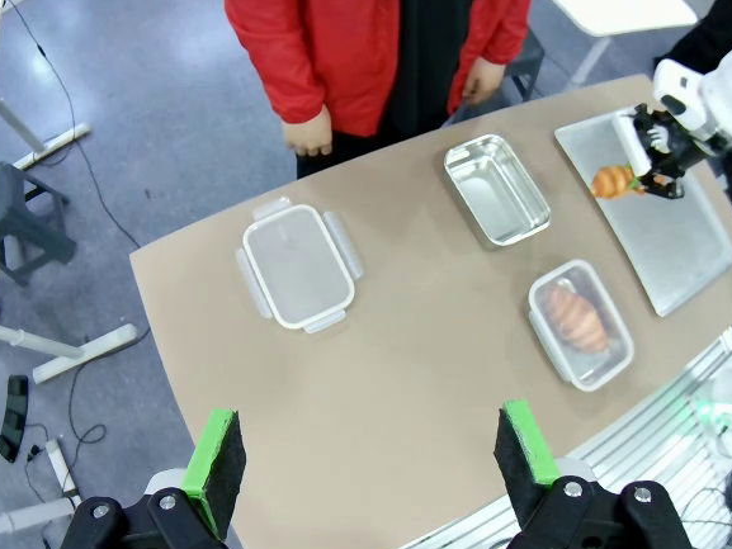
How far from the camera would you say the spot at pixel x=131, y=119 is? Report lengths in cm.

177.9 cm

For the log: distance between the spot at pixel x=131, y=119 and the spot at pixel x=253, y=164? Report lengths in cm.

64.8 cm

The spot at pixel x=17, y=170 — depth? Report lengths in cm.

128.7 cm

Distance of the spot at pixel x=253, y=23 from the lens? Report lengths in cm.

53.0 cm

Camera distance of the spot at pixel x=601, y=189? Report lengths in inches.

23.4 in

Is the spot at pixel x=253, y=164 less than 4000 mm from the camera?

Yes

